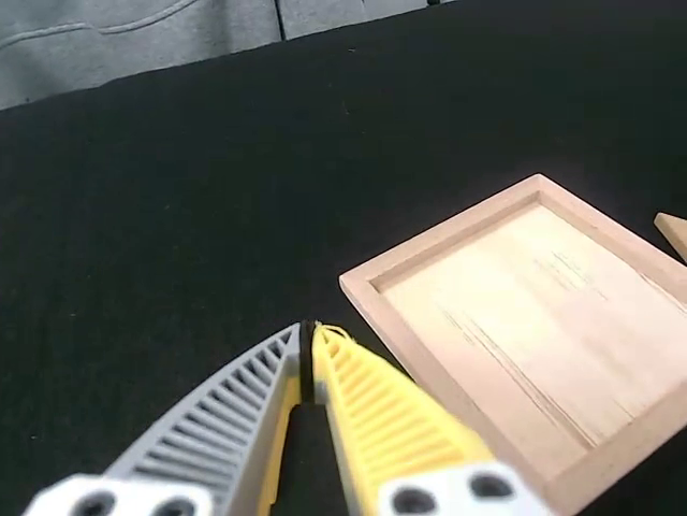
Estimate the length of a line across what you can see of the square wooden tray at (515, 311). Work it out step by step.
True span ≈ 12.0 cm
Edges: (460, 213), (653, 450)
Span in pixels = √((653 - 460)² + (450 - 213)²) = 306 px
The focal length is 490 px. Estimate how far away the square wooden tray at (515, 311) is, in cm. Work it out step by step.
Depth = focal length × true span / span in pixels = 490 × 12.0 / 306 = 19.2 cm
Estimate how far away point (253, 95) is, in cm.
32.9
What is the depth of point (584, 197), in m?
0.236
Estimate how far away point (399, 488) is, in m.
0.071
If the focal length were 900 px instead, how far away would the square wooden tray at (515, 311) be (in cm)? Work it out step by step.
Depth = focal length × true span / span in pixels = 900 × 12.0 / 306 = 35.3 cm
